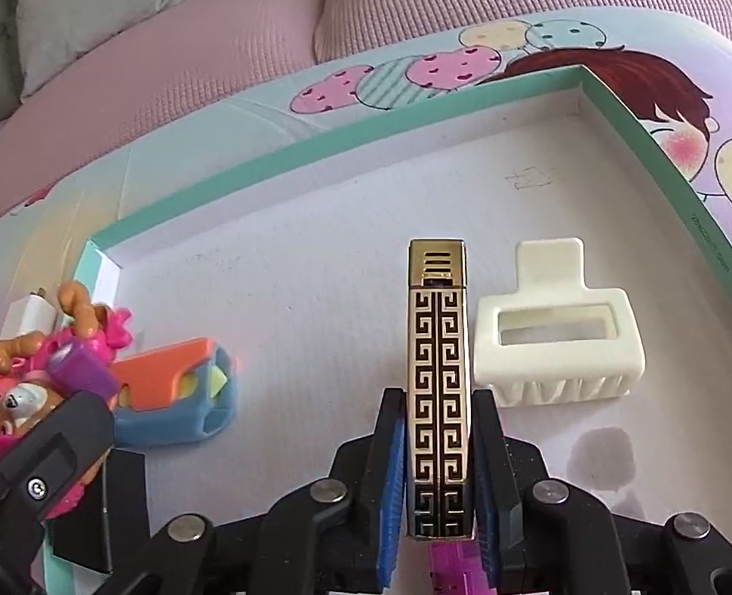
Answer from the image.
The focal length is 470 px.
**Question:** Estimate the camera's range to the gold patterned lighter. In cm, please. Roughly is fine. If something is missing from the image, reply missing.
**Answer:** 11

**Question:** Does point x=121, y=62 appear deeper in the image than point x=282, y=188? Reply YES or NO.
**Answer:** YES

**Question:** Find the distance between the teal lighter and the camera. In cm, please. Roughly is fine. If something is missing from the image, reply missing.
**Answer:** missing

